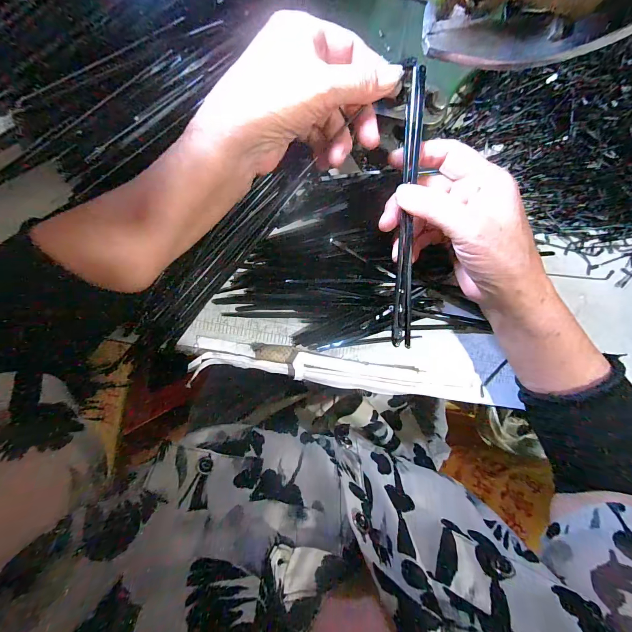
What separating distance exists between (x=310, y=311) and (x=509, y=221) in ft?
0.510

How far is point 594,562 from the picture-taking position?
0.654 ft

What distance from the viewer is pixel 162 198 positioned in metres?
0.176

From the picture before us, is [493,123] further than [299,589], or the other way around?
[493,123]

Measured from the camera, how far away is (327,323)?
10.57 inches

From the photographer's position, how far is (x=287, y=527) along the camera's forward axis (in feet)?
0.635

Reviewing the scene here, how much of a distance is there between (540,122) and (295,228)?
8.83 inches

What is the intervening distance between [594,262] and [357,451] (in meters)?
0.275

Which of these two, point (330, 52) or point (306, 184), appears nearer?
point (330, 52)

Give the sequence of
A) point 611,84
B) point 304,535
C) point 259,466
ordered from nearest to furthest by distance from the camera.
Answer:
point 304,535, point 259,466, point 611,84

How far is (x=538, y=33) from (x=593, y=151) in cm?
15.4

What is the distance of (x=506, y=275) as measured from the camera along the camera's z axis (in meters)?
0.197

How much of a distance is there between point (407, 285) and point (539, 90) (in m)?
0.201

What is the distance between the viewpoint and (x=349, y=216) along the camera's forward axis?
0.257 m

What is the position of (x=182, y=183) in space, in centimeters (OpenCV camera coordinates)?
(-7.3, -7.2, 17.1)

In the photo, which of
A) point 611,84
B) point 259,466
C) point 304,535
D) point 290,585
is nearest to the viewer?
point 290,585

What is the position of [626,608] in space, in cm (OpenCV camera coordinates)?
(16.9, 15.9, 16.9)

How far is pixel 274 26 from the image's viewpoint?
0.172 meters

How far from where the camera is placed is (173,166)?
16.9 cm

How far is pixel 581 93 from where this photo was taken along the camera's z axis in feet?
0.835

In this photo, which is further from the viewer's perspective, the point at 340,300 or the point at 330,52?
the point at 340,300

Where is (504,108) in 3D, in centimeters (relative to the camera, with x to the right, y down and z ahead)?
(15.8, -17.5, 26.3)

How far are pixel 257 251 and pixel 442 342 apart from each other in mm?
180
